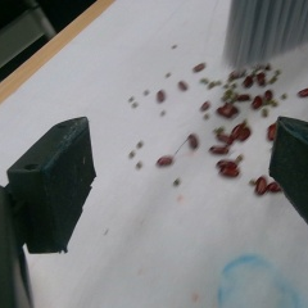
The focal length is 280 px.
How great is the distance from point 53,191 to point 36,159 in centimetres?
1.0

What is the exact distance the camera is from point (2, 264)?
0.053 m

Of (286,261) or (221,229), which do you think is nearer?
(286,261)

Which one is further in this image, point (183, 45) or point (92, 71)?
point (92, 71)

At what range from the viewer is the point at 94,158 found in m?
0.276

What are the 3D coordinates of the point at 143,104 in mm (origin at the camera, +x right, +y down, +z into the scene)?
(-11, -54, 303)

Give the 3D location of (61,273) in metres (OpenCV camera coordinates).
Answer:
(-0.069, 0.090, 0.211)

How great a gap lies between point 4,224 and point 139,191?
173 millimetres

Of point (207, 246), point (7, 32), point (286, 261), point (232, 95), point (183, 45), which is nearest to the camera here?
point (286, 261)

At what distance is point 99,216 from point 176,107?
0.431 feet

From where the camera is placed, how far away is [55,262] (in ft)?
0.718

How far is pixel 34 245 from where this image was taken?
0.082 meters

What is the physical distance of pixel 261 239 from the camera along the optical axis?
18.1 centimetres

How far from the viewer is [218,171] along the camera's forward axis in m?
0.223

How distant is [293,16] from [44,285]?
27.9 centimetres

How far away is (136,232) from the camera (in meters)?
0.213

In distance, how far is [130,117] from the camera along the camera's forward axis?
297 mm

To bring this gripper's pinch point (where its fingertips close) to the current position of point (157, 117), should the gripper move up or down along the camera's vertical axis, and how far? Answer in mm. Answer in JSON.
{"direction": "up", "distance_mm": 33}

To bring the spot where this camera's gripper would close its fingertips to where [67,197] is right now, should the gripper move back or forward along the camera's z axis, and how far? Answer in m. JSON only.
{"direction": "back", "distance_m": 0.020}

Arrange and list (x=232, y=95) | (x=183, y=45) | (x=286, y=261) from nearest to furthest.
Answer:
(x=286, y=261) → (x=232, y=95) → (x=183, y=45)

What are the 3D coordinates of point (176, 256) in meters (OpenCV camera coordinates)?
(0.016, 0.071, 0.192)

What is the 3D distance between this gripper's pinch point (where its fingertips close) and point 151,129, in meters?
0.170

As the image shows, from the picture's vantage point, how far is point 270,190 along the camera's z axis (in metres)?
0.198

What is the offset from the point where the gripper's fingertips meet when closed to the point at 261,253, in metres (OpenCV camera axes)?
(0.059, 0.069, 0.069)

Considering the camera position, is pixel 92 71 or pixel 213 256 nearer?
pixel 213 256

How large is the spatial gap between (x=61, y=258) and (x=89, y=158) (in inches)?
5.77

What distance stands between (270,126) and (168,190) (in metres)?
0.101
